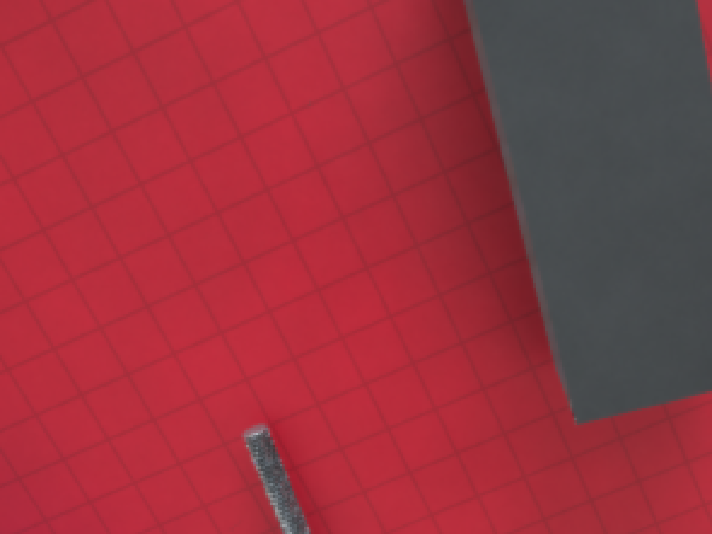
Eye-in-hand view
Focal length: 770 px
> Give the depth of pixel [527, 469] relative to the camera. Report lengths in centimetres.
Roughly 17.4 centimetres.
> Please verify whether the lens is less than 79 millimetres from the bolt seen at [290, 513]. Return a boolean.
False
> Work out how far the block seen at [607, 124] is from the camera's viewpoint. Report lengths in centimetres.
Roughly 12.4 centimetres.
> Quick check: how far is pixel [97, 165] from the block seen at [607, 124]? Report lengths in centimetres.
Roughly 10.7 centimetres.
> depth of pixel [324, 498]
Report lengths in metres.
Roughly 0.182 metres.
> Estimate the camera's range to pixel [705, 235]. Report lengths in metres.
Roughly 0.126 metres.
